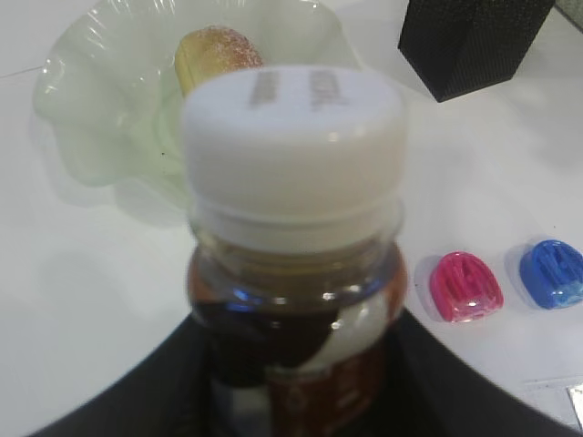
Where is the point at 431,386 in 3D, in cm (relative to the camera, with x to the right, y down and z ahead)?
(2.3, 3.0, 7.5)

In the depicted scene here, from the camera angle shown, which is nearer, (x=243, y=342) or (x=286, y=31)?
(x=243, y=342)

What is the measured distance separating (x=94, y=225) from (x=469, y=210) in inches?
10.33

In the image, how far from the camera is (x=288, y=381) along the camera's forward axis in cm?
7.7

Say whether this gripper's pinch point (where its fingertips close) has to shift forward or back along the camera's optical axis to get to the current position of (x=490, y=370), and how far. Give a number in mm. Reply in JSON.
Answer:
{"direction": "forward", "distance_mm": 144}

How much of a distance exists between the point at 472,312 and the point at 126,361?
0.680 ft

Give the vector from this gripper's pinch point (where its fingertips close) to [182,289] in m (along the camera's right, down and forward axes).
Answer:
(-0.072, 0.023, 0.168)

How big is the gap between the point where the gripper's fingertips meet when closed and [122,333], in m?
0.19

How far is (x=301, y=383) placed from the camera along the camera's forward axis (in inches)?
3.04

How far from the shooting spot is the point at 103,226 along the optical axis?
0.31 meters

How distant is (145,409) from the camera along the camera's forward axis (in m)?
0.07

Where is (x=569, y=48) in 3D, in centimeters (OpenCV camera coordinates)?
(24.7, -13.8, 40.3)

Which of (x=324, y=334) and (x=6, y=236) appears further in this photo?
(x=6, y=236)

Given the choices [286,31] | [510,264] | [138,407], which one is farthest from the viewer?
[286,31]

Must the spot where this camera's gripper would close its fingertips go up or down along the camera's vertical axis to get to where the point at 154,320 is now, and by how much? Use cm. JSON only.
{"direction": "down", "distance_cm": 4.0}

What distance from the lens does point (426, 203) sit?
32.2 centimetres

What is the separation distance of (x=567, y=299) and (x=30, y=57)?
45.2cm

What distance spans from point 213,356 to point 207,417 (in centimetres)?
1.1

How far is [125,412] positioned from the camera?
0.07 metres

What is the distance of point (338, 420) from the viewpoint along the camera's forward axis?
0.08m

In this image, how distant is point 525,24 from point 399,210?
0.538 feet

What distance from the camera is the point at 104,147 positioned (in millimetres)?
312

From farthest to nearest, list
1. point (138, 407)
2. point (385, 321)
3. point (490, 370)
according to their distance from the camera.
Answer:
1. point (490, 370)
2. point (385, 321)
3. point (138, 407)

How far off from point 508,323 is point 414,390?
0.765 feet

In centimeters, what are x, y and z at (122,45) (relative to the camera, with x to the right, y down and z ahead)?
(-13.2, -12.4, 35.3)

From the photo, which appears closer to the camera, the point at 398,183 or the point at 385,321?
the point at 385,321

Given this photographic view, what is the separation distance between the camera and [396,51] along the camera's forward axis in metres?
0.41
